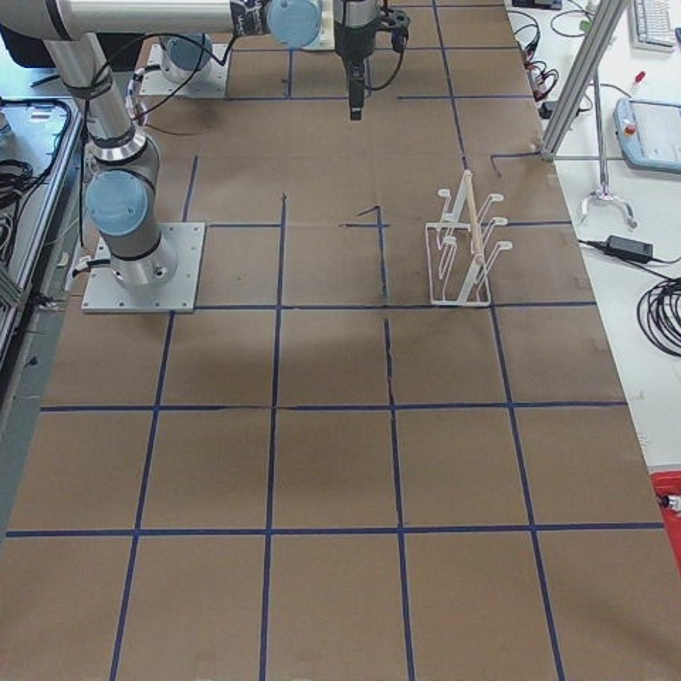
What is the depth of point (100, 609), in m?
0.887
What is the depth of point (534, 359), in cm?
111.2
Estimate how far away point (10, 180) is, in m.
2.270
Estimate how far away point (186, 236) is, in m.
1.264
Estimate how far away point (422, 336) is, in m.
1.143
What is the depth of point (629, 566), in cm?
91.0
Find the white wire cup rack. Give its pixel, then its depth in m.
(463, 251), 1.234 m
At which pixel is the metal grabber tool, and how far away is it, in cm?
(605, 193), 143.3 cm
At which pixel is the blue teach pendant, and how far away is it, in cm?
(654, 134), 152.3 cm
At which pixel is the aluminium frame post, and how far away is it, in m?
(600, 30), 1.105 m
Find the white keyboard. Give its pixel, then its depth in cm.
(649, 30), 176.2 cm
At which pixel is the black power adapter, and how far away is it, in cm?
(617, 244), 133.2 cm
